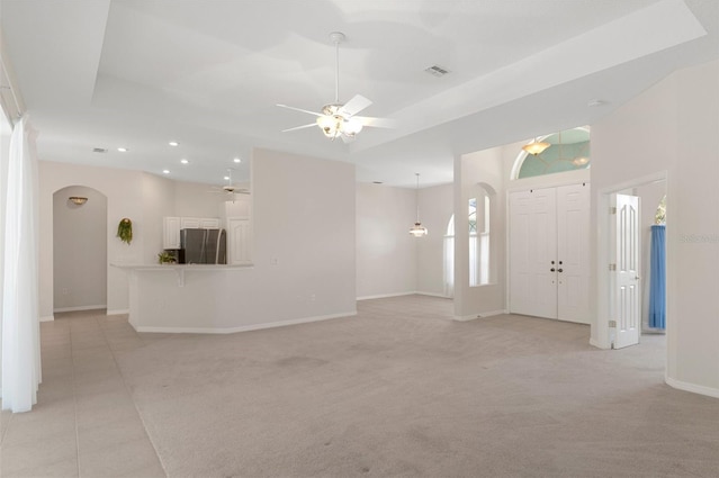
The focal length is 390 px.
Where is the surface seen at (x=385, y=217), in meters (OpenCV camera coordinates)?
(0.74, -0.61, 11.05)

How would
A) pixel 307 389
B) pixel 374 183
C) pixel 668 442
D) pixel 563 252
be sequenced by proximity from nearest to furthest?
pixel 668 442 < pixel 307 389 < pixel 563 252 < pixel 374 183

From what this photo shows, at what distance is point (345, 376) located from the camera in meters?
4.21

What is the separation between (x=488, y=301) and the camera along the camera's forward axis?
25.5 feet

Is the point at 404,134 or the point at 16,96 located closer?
the point at 16,96

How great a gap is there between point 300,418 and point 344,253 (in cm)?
486

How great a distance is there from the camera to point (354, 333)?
6272 millimetres

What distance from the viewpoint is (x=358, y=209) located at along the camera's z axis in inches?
413

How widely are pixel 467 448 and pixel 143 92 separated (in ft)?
17.2

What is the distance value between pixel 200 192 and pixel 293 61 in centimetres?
695

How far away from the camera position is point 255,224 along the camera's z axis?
6702 mm

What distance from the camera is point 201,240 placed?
8935mm

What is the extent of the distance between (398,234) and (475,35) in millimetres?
7754

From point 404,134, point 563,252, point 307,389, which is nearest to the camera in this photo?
point 307,389

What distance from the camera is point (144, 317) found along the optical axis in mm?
6519

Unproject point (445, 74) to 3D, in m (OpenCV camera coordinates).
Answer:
(1.02, -1.96, 4.65)

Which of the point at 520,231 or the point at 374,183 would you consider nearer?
the point at 520,231

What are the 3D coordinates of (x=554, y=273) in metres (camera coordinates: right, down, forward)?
(3.64, 0.65, 7.26)

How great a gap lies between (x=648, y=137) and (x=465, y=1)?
2627mm

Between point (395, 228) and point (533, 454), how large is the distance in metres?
8.81

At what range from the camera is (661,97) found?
4.04 metres

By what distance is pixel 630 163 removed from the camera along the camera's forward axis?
4.58 metres

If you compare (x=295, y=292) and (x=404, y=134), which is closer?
(x=404, y=134)
